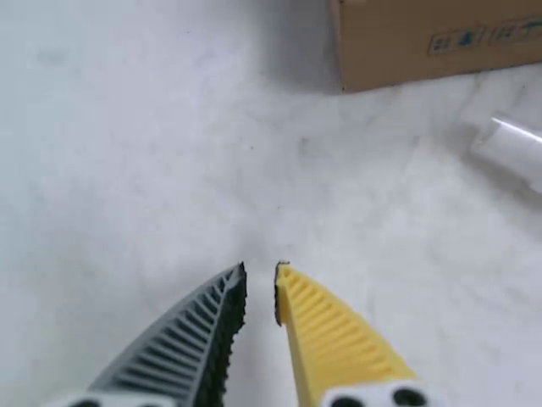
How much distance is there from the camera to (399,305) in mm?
162

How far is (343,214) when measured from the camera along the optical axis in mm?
178

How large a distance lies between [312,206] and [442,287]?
0.07 meters

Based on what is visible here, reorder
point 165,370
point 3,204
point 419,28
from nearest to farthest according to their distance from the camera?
point 165,370, point 419,28, point 3,204

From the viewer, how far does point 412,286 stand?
163 millimetres

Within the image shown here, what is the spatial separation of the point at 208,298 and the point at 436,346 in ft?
0.33

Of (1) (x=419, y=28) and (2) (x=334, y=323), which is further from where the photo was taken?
(1) (x=419, y=28)

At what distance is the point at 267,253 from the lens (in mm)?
181

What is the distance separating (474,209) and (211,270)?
122mm

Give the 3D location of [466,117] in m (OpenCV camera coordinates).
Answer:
(0.090, -0.040, 0.178)

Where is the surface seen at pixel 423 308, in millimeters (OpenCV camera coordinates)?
(63, 43, 159)

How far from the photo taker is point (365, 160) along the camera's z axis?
183 millimetres

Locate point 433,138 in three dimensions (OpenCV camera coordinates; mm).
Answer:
(75, -31, 179)

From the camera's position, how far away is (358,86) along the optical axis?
0.19 meters

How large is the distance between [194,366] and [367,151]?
0.13 m

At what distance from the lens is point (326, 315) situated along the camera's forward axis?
0.371 feet

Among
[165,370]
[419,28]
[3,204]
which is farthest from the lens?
[3,204]

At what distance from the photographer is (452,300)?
6.21 inches

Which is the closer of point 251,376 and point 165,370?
point 165,370

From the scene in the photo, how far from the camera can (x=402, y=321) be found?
6.28 inches

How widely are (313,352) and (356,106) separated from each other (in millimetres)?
132

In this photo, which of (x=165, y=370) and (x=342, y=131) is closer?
(x=165, y=370)

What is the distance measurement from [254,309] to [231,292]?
6.3 centimetres
